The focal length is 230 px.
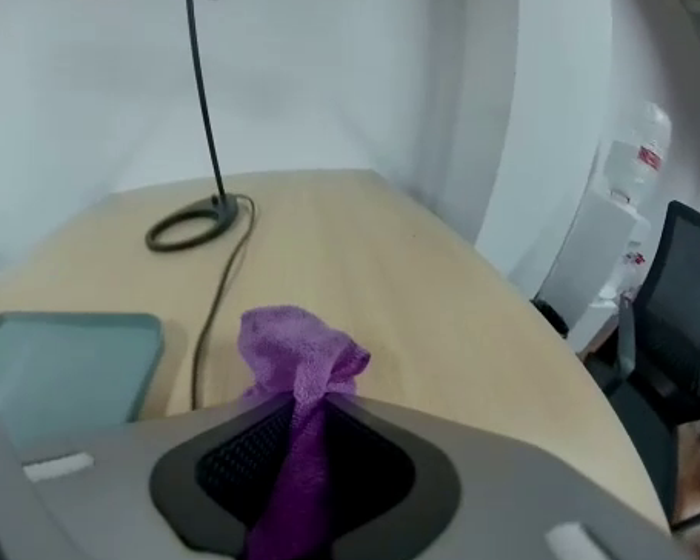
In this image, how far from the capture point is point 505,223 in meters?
0.623

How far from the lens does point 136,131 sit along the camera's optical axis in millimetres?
475

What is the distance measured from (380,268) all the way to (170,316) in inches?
9.32

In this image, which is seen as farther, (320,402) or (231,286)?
(231,286)

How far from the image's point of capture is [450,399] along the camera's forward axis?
157 mm

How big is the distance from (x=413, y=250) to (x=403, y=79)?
0.601m

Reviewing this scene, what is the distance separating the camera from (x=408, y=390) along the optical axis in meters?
0.162

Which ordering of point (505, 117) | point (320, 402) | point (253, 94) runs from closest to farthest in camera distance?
point (320, 402) → point (505, 117) → point (253, 94)

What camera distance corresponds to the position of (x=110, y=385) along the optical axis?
0.386 feet

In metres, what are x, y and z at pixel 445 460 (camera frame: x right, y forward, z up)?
(0.026, 0.051, -0.047)

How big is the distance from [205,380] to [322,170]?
66.2cm

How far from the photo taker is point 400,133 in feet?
2.139

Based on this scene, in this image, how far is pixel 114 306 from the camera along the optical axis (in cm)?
18.0

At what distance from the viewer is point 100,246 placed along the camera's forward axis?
0.877ft

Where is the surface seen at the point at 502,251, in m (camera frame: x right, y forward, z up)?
(0.480, 0.679, 0.088)

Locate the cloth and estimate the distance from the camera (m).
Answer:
(296,354), 0.101 m

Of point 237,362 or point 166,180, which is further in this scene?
point 166,180

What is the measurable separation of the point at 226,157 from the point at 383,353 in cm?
72.7
